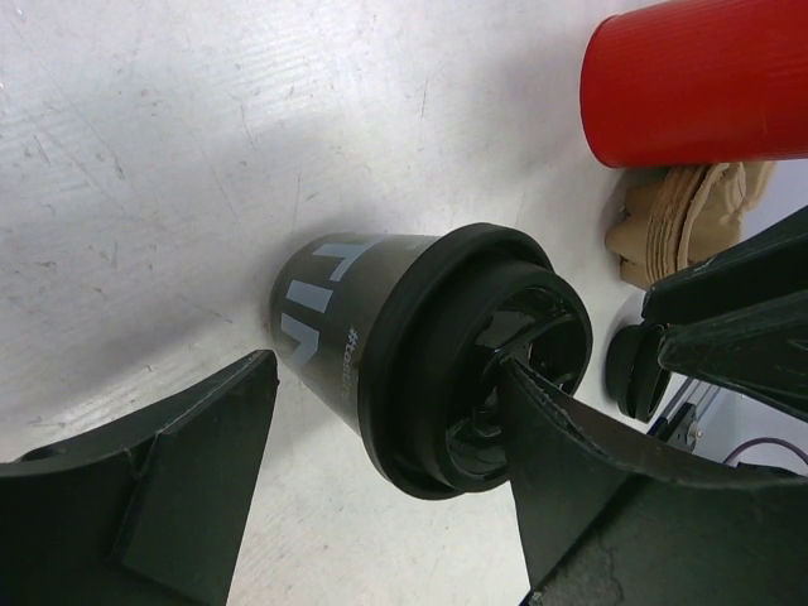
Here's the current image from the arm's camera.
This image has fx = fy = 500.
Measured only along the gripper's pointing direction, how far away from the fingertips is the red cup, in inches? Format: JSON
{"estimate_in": 8.1}
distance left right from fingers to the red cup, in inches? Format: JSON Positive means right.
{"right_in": 6.7}
